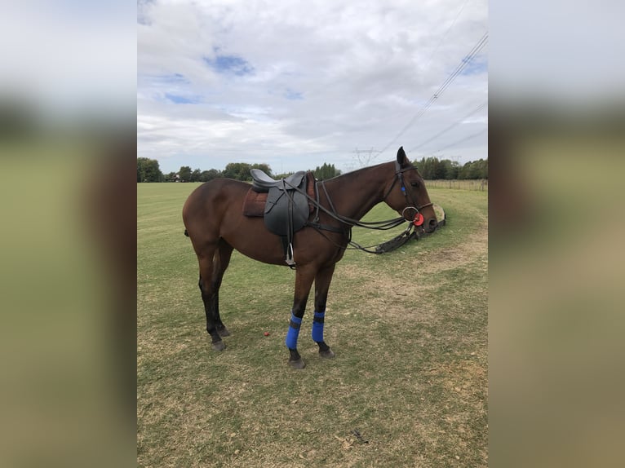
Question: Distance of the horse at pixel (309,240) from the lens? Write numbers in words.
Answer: Ten feet

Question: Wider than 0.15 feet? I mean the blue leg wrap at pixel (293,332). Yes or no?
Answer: Yes

